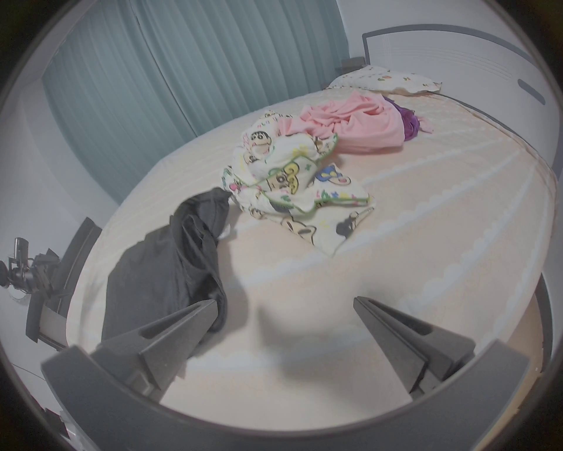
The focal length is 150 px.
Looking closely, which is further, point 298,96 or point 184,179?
point 298,96

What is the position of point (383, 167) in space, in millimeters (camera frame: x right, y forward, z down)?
(159, 200, -92)

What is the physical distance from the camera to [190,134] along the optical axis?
1.245 meters

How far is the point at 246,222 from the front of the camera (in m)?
0.208

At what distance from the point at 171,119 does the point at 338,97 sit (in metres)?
1.495

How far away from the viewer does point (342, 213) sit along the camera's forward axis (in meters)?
0.162

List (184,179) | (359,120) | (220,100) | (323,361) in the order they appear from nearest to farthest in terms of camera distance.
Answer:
(323,361), (359,120), (184,179), (220,100)

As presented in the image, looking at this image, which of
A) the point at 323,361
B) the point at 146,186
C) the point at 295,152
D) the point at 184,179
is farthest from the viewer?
the point at 146,186

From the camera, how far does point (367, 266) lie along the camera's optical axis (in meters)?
0.124

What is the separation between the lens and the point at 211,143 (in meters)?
0.620

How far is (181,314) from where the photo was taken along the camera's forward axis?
63 mm

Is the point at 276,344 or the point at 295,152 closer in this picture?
the point at 276,344

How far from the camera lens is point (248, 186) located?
0.669ft

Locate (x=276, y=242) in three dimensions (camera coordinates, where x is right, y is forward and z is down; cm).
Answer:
(-0.6, 17.3, 1.8)

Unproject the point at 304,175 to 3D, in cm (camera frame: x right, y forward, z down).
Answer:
(2.7, 16.8, -5.8)

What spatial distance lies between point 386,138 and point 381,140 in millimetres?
12

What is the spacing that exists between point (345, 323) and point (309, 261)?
6.5 centimetres

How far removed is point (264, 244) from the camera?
17.6 centimetres

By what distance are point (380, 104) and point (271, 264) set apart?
367 mm

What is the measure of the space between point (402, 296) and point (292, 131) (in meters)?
0.283

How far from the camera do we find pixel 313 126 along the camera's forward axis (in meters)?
0.239

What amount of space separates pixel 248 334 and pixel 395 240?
0.164 meters

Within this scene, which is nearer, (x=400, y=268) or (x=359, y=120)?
(x=400, y=268)
